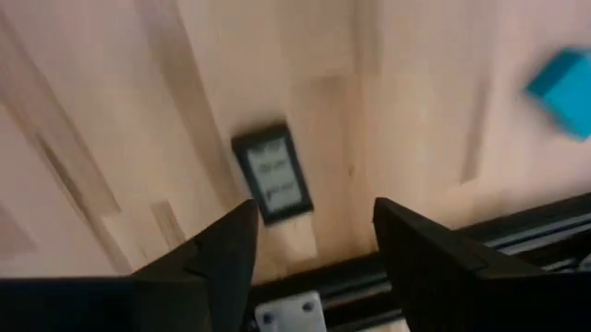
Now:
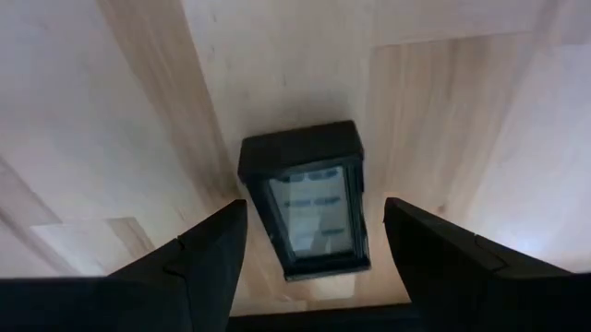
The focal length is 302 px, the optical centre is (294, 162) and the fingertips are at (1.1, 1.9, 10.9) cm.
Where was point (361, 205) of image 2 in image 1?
[299, 164]
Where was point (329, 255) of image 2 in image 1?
[288, 204]
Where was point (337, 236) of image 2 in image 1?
[290, 188]
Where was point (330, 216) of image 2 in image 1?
[283, 173]
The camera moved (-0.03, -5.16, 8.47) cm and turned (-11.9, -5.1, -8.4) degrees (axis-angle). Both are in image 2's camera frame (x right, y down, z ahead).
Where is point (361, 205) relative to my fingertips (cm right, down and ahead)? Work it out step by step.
Match in image 1: (299, 164)
Lens distortion: small
Without the rotation = (299, 164) rotated by (11.9, 5.1, 8.4) degrees = (331, 103)
Shift in y = 103 - 205 = -102 px
Pixels from centre = 103 - 162 = -59 px
Depth = (focal length * move down - pixels from centre * move ahead) / shift = (302 * (-5.16) - (-59) * 8.47) / (-102) = (-1558.32 - (-499.73)) / (-102) = -1058.59 / (-102) = 10.4 cm
Right of the camera = (x - centre x) * depth / focal length = (361 - 294) * 10.4 / 302 = 2.3 cm
Down from the camera = (y - centre y) * depth / focal length = (205 - 162) * 10.4 / 302 = 1.5 cm
From the fingertips = (right, down, depth) - fingertips = (2.3, 1.5, 10.4) - (1.1, 1.9, 10.9) = (1.2, -0.4, -0.5) cm
Between the fingers? yes
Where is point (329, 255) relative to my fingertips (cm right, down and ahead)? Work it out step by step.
Match in image 1: (288, 204)
Lens distortion: small
Without the rotation = (288, 204) rotated by (11.9, 5.1, 8.4) degrees = (313, 142)
Shift in y = 142 - 255 = -113 px
Pixels from centre = 142 - 162 = -20 px
Depth = (focal length * move down - pixels from centre * move ahead) / shift = (302 * (-5.16) - (-20) * 8.47) / (-113) = (-1558.32 - (-169.4)) / (-113) = -1388.92 / (-113) = 12.3 cm
Right of the camera = (x - centre x) * depth / focal length = (329 - 294) * 12.3 / 302 = 1.4 cm
Down from the camera = (y - centre y) * depth / focal length = (255 - 162) * 12.3 / 302 = 3.8 cm
From the fingertips = (right, down, depth) - fingertips = (1.4, 3.8, 12.3) - (1.1, 1.9, 10.9) = (0.3, 1.9, 1.4) cm
Between the fingers? no
